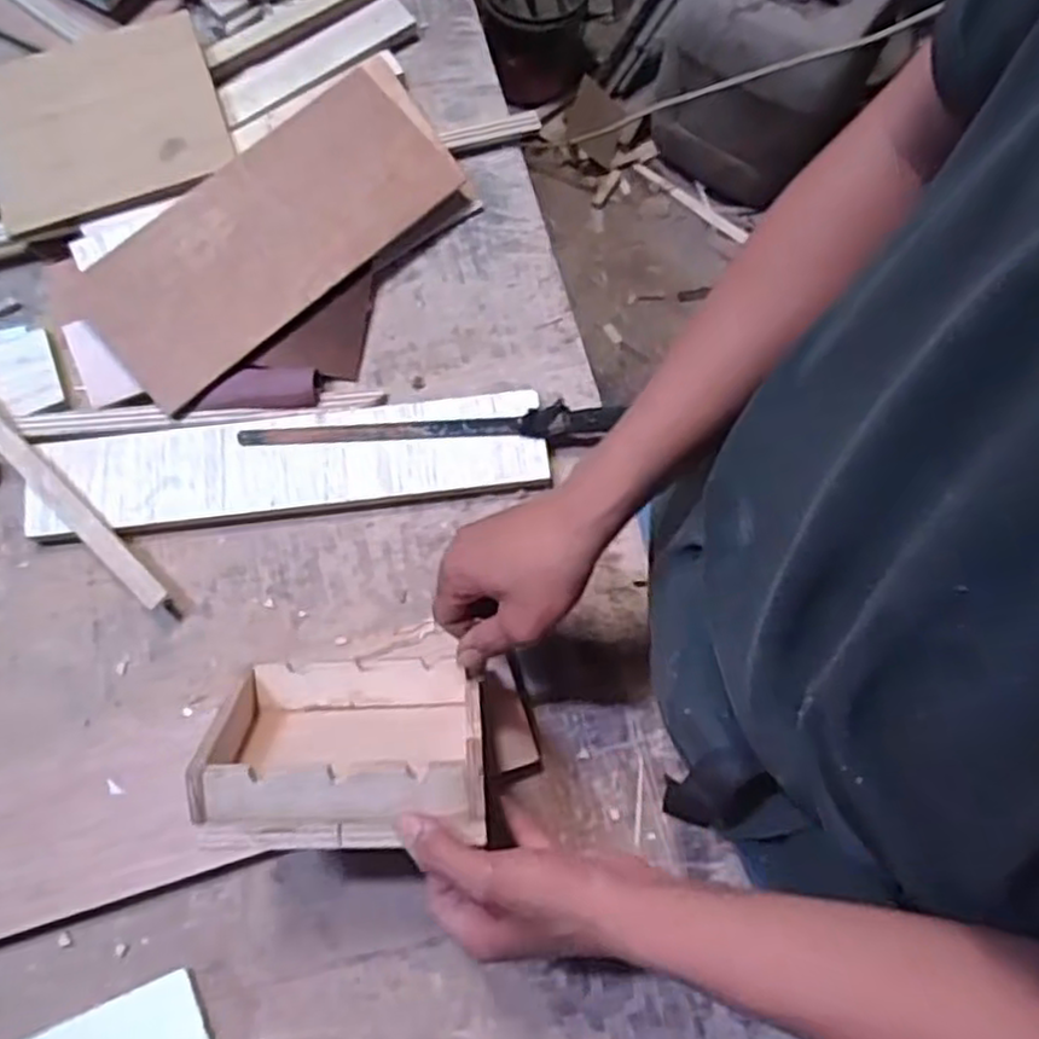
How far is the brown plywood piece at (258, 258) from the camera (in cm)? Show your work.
Edges: (111, 354), (429, 123)
Physical size ≈ 31.8 cm
Size in pixels = √((429 − 111)² + (354 − 123)²) = 393 px
Focal length ≈ 830 px
Distance = focal length × physical size ÷ size in pixels = 830 × 31.8 ÷ 393 = 67.2 cm
